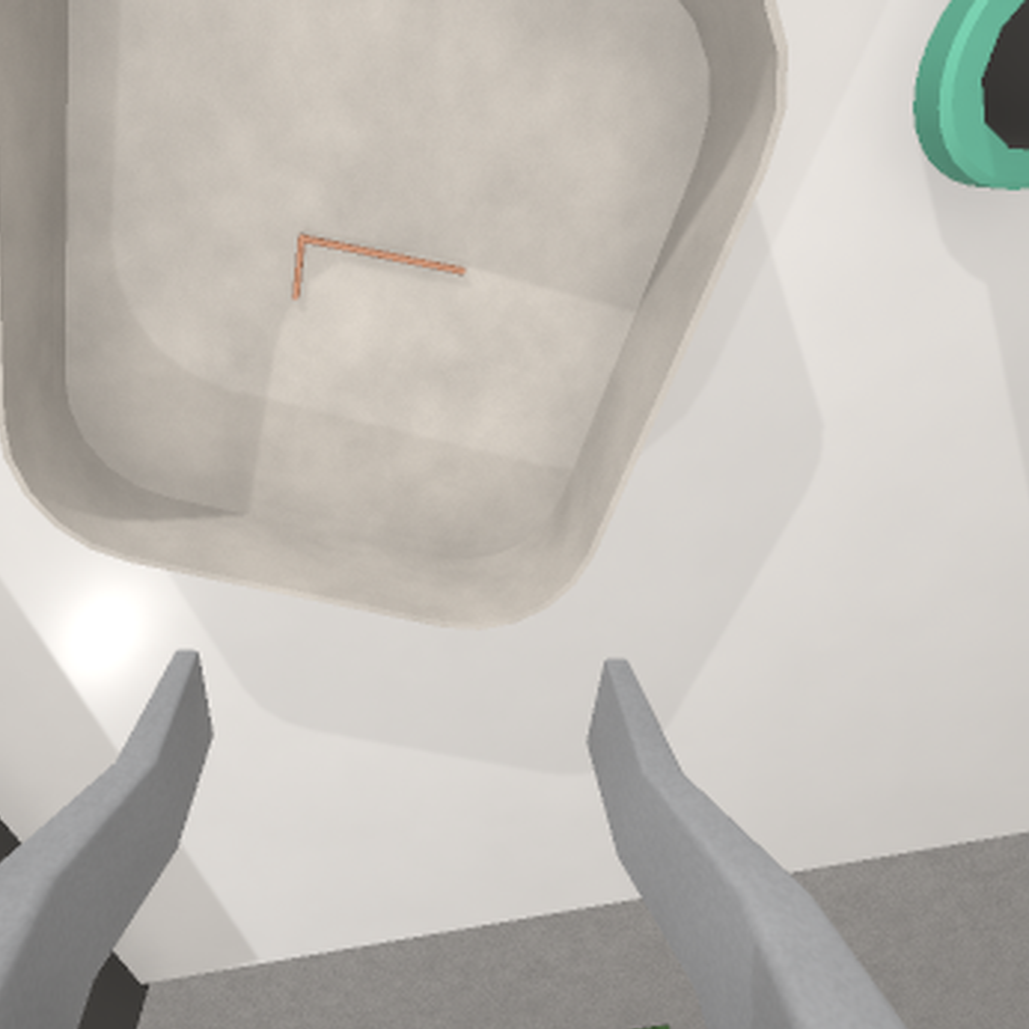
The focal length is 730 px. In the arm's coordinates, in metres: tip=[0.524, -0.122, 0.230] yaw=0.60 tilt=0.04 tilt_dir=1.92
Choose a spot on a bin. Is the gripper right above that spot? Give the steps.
Bin: pixel (379, 364)
Spot straight below the gripper: (403, 335)
Gap right in the image ≈ -0.011 m
Gap up in the image ≈ -0.014 m
Image right, in the arm's axes = (cos(yaw), sin(yaw)) = (cos(0.60), sin(0.60)) = (0.825, 0.565)
Image up, in the arm's axes = (-sin(yaw), cos(yaw)) = (-0.565, 0.825)
Move = gap right * image right + gap up * image up = -0.011 * (0.825, 0.565) + (-0.014) * (-0.565, 0.825) = (-0.001, -0.018) m
New position = tip + move = (0.524, -0.122) + (-0.001, -0.018) = (0.523, -0.140) m
Distance to move = sqrt((-0.001)^2 + (-0.018)^2) = 0.018 m
Lined up (within 0.02 m)? 0.018 < 0.02, so yes
